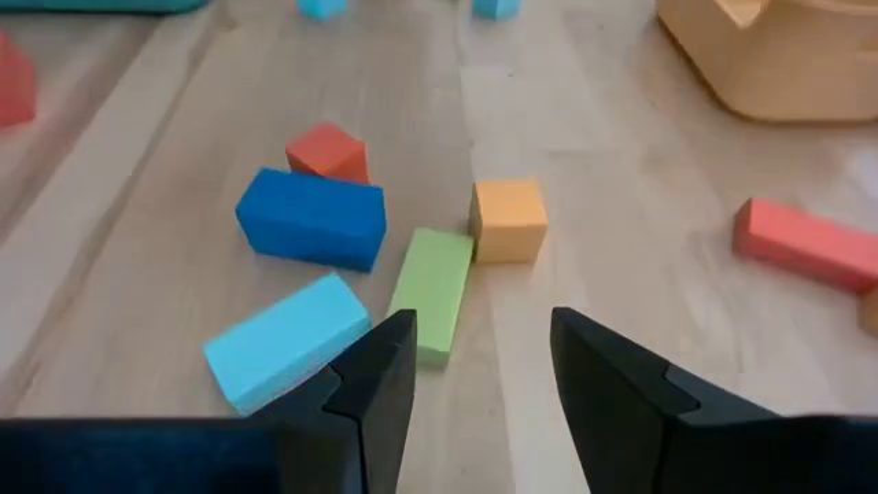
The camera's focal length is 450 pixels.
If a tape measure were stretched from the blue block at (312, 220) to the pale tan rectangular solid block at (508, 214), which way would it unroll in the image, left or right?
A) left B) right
B
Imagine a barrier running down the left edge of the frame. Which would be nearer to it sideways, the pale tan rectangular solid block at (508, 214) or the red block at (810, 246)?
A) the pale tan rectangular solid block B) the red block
A
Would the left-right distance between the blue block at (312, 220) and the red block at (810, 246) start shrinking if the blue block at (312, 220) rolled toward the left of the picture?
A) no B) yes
A
